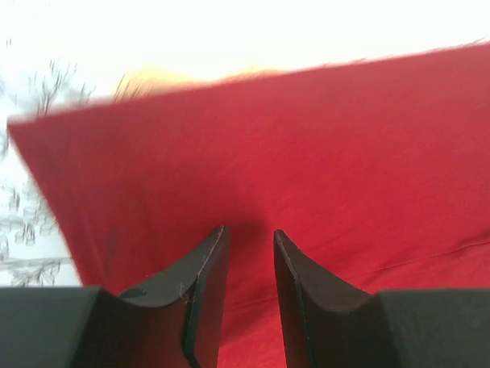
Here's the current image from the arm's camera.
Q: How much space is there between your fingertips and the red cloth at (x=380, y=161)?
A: Around 0.081 m
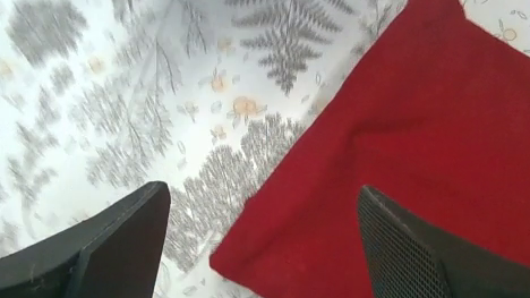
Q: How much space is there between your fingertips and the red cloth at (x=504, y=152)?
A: Around 0.224 m
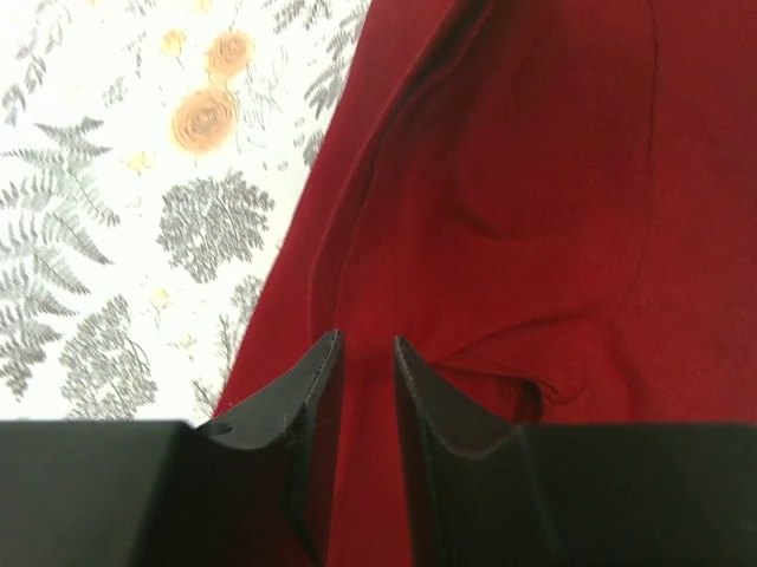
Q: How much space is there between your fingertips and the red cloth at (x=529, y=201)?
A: Around 0.095 m
